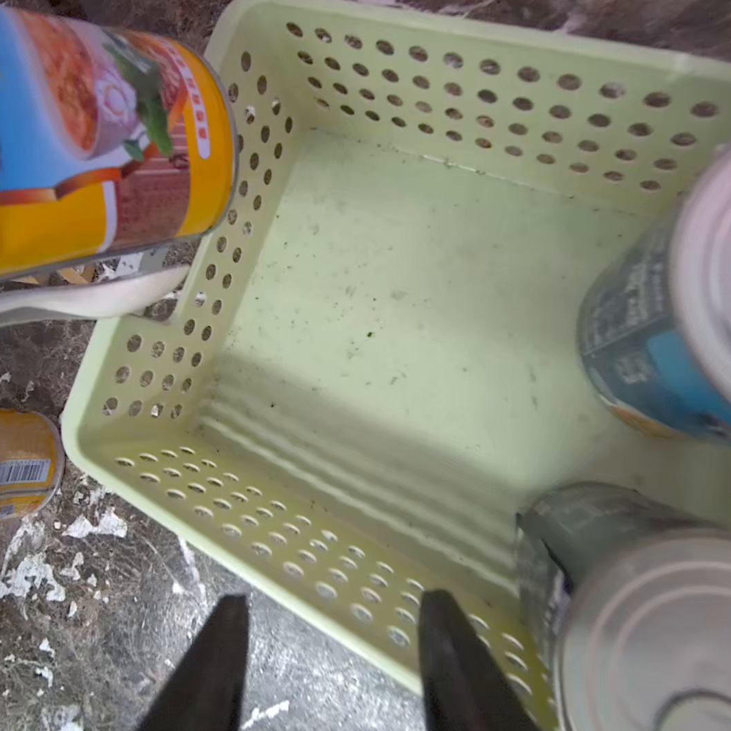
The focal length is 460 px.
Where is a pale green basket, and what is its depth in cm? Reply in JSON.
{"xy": [356, 401], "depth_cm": 25.1}
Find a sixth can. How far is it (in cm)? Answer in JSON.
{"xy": [718, 656], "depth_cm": 10.9}
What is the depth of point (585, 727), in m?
0.115
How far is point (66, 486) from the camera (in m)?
0.304
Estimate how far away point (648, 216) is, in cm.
22.0
